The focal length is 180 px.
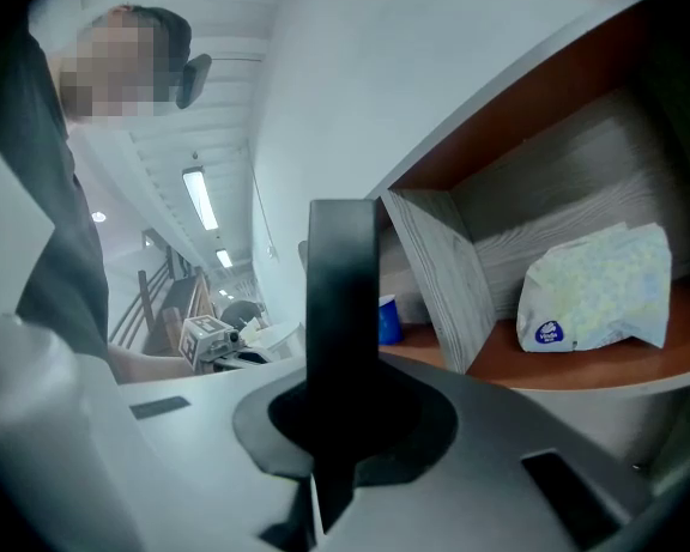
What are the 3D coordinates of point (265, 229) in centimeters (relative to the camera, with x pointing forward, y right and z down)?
(161.7, -76.1, -43.7)

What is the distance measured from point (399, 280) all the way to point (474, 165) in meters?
0.259

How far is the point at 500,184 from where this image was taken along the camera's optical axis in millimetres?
166

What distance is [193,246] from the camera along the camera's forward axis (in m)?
2.892

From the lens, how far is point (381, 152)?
0.306 meters

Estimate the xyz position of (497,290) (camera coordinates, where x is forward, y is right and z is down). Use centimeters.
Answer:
(21.0, 21.7, 2.4)

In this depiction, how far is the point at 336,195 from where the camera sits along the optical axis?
491mm

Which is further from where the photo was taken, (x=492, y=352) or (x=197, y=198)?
(x=197, y=198)

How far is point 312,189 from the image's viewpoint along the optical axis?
60.8 centimetres

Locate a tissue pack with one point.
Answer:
(597,289)

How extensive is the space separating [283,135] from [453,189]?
86.1 cm

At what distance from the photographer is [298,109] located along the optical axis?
522 mm

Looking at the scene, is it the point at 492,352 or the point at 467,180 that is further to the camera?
the point at 467,180

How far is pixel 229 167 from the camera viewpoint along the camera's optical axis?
1821mm

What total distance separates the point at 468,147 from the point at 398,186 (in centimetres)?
7.7

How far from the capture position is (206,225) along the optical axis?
7.315ft

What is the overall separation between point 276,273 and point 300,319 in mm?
545

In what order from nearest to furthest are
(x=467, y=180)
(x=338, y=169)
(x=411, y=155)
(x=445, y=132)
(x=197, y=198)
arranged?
(x=445, y=132) < (x=411, y=155) < (x=467, y=180) < (x=338, y=169) < (x=197, y=198)
